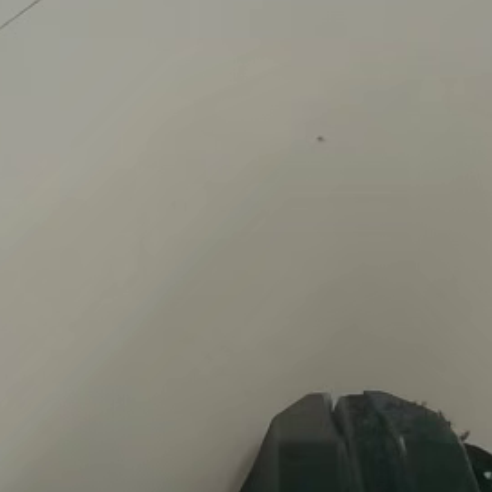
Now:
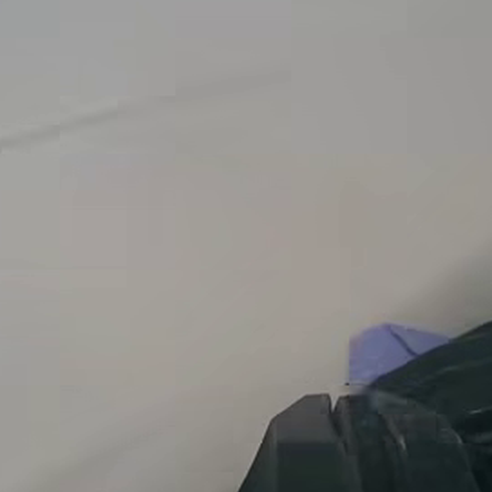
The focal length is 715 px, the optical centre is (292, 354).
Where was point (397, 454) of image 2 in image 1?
on the gripper
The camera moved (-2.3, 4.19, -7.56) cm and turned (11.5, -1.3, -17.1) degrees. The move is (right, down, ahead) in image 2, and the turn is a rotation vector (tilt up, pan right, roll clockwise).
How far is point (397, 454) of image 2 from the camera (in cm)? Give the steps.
In image 1: it moves with the camera, so can't triangulate
Estimated depth ≈ 7.0 cm
